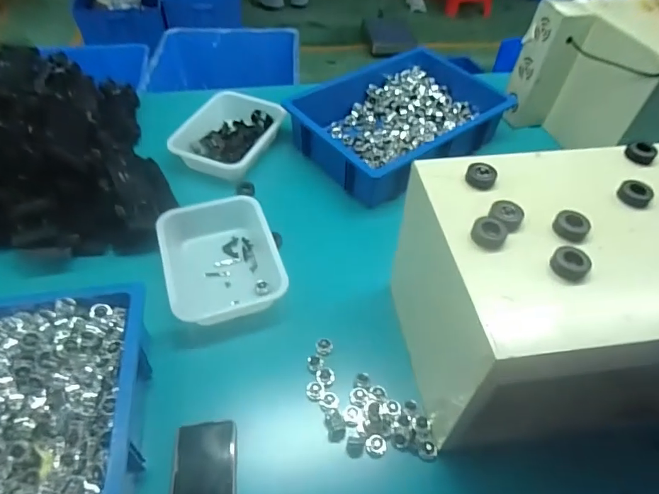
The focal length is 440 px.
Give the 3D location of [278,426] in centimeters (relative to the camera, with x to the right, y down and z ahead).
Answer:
(-9.0, 31.8, 78.2)

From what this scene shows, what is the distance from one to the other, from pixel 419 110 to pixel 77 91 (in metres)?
0.85

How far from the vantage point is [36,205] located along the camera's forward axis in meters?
0.78

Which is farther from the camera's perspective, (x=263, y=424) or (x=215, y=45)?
(x=215, y=45)

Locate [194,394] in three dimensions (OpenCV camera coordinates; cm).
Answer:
(-22.9, 25.1, 75.4)

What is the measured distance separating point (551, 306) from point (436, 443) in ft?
0.91

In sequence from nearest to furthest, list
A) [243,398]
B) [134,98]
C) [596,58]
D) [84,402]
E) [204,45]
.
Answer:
[84,402] → [243,398] → [596,58] → [134,98] → [204,45]

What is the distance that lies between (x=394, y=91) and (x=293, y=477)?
0.95 metres

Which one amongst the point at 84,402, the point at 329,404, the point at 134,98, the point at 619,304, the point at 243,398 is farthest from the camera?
the point at 134,98

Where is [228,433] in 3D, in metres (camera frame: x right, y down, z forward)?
(-0.139, 0.256, 0.609)

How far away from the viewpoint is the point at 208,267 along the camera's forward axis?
2.682 feet

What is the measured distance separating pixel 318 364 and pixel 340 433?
10.8 cm

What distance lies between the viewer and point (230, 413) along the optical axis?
0.77 meters

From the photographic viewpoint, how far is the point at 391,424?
62.5cm

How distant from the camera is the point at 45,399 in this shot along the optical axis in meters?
0.57

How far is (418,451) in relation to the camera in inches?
24.09

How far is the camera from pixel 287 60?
1833 millimetres

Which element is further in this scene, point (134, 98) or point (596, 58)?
point (134, 98)

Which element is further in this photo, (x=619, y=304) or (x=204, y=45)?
(x=204, y=45)

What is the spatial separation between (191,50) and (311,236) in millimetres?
1320

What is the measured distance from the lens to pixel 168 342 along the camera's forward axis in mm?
747

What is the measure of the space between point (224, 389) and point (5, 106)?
2.209 feet

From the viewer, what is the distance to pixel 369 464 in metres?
0.75
